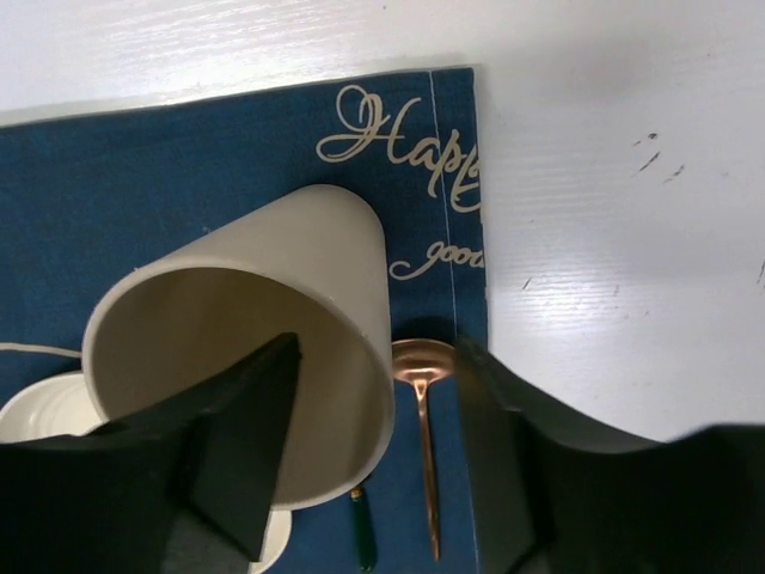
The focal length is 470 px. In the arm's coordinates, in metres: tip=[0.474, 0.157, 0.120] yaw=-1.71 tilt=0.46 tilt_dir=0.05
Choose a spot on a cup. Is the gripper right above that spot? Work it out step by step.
Cup: at (299, 268)
Spot straight below the gripper: (393, 270)
Error right in the image ≈ -0.016 m
Error up in the image ≈ 0.034 m
Image right, in the arm's axes = (cos(yaw), sin(yaw)) = (cos(-1.71), sin(-1.71)) = (-0.139, -0.990)
Image up, in the arm's axes = (-sin(yaw), cos(yaw)) = (0.990, -0.139)
Move = error right × image right + error up × image up = -0.016 × (-0.139, -0.990) + 0.034 × (0.990, -0.139) = (0.036, 0.011) m
Target = tip + move = (0.474, 0.157) + (0.036, 0.011) = (0.510, 0.168) m
Distance to move = √(0.036² + 0.011²) = 0.038 m
Lined up (within 0.02 m)? 0.038 ≥ 0.02, so no
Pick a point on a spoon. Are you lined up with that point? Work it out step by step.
Spoon: at (423, 361)
Spot straight below the gripper: (393, 270)
Error right in the image ≈ 0.014 m
Error up in the image ≈ -0.063 m
Image right, in the arm's axes = (cos(yaw), sin(yaw)) = (cos(-1.71), sin(-1.71)) = (-0.139, -0.990)
Image up, in the arm's axes = (-sin(yaw), cos(yaw)) = (0.990, -0.139)
Move = error right × image right + error up × image up = 0.014 × (-0.139, -0.990) + (-0.063) × (0.990, -0.139) = (-0.064, -0.005) m
Target = tip + move = (0.474, 0.157) + (-0.064, -0.005) = (0.410, 0.152) m
Distance to move = √((-0.064)² + (-0.005)²) = 0.064 m
Lined up (within 0.02 m)? 0.064 ≥ 0.02, so no
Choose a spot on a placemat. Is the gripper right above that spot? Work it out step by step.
Placemat: at (108, 191)
Spot straight below the gripper: (393, 270)
Error right in the image ≈ -0.149 m
Error up in the image ≈ 0.025 m
Image right, in the arm's axes = (cos(yaw), sin(yaw)) = (cos(-1.71), sin(-1.71)) = (-0.139, -0.990)
Image up, in the arm's axes = (-sin(yaw), cos(yaw)) = (0.990, -0.139)
Move = error right × image right + error up × image up = -0.149 × (-0.139, -0.990) + 0.025 × (0.990, -0.139) = (0.045, 0.144) m
Target = tip + move = (0.474, 0.157) + (0.045, 0.144) = (0.519, 0.301) m
Distance to move = √(0.045² + 0.144²) = 0.151 m
Lined up (within 0.02 m)? 0.151 ≥ 0.02, so no
